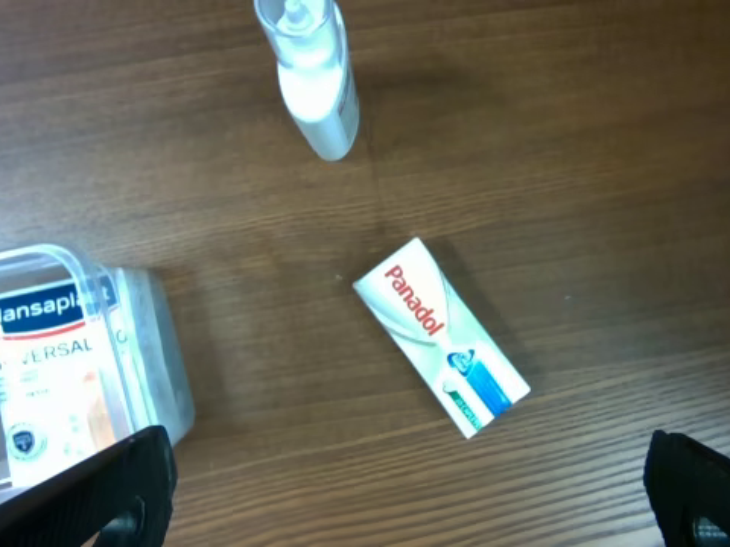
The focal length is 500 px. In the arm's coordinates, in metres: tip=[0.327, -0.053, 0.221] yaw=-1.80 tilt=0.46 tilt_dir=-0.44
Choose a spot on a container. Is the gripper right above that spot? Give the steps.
Container: at (64, 377)
Where the gripper would land: (389, 336)
Gap right in the picture ≈ -0.178 m
Gap up in the picture ≈ -0.021 m
Picture right, in the arm's axes = (cos(yaw), sin(yaw)) = (cos(-1.80), sin(-1.80)) = (-0.227, -0.974)
Picture up, in the arm's axes = (-sin(yaw), cos(yaw)) = (0.974, -0.227)
Move = gap right * picture right + gap up * picture up = -0.178 * (-0.227, -0.974) + (-0.021) * (0.974, -0.227) = (0.020, 0.178) m
Target = tip + move = (0.327, -0.053) + (0.020, 0.178) = (0.347, 0.125) m
Distance to move = sqrt(0.020^2 + 0.178^2) = 0.179 m
Lined up (within 0.02 m)? 0.179 >= 0.02, so no
